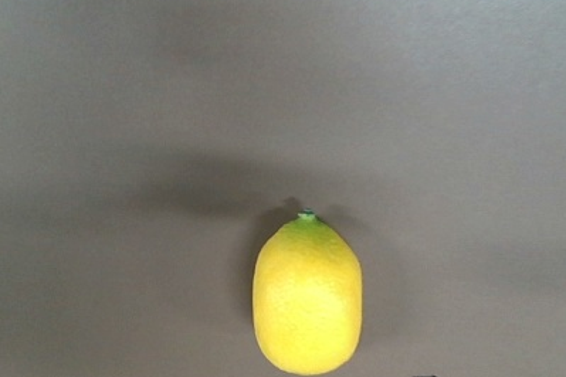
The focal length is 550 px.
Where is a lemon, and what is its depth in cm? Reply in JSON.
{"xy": [307, 282], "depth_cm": 26.9}
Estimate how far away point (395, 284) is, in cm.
32.6
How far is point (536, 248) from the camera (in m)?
0.311
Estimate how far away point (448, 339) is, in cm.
33.6
